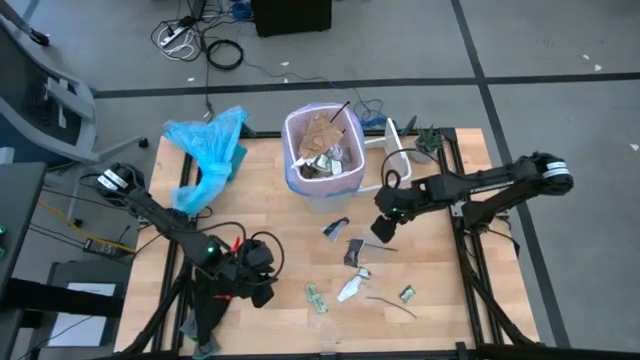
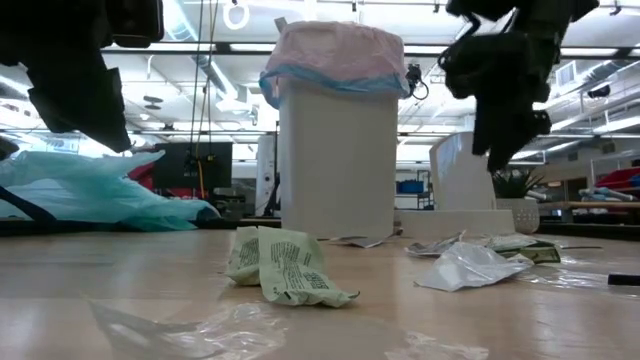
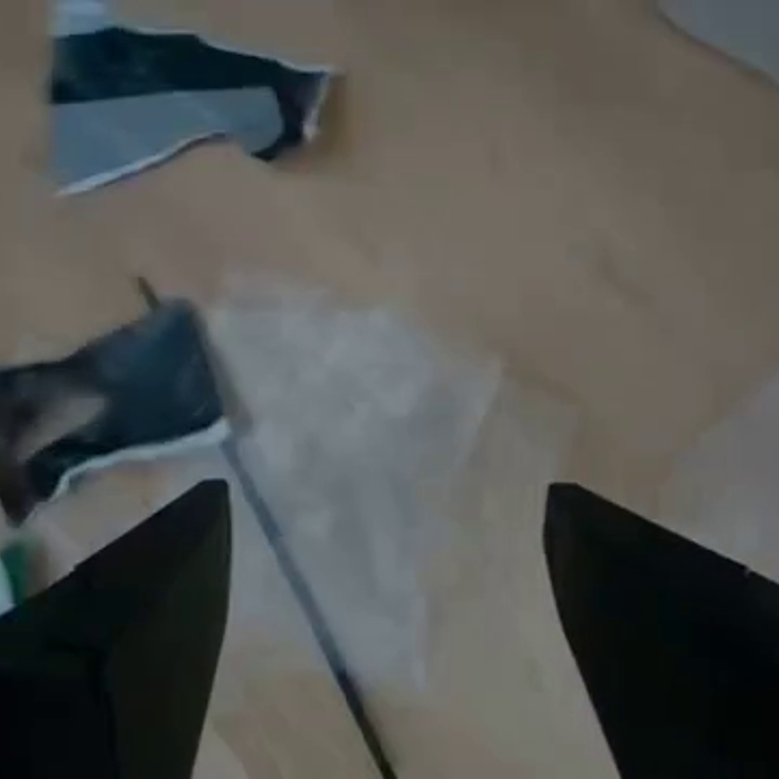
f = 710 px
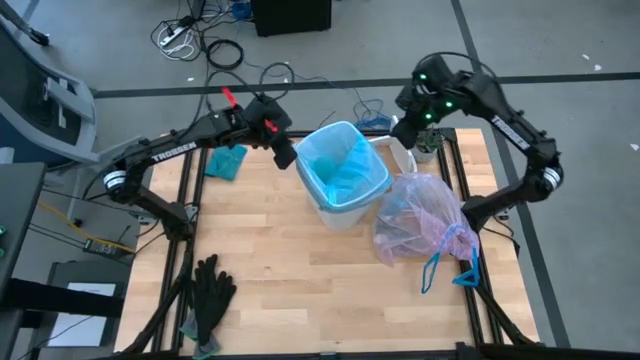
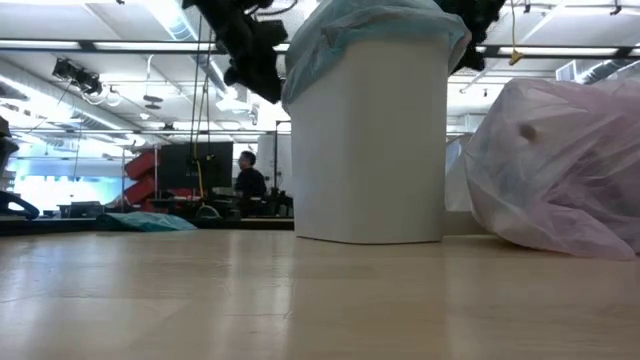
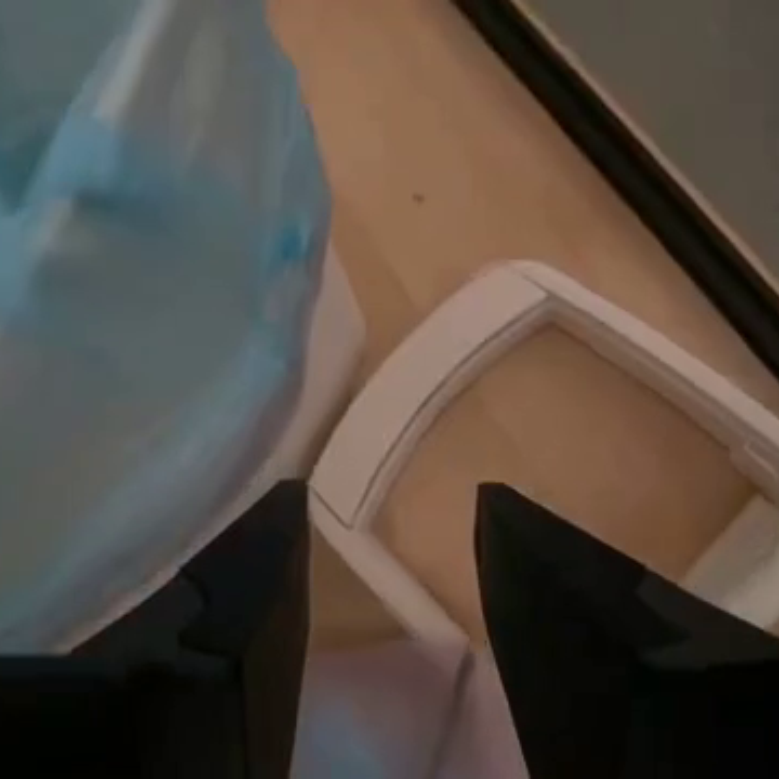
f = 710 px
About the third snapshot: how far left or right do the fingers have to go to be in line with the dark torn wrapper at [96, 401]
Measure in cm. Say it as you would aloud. Eight centimetres to the left
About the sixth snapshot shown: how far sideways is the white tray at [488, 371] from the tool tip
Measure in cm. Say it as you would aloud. Eight centimetres to the right
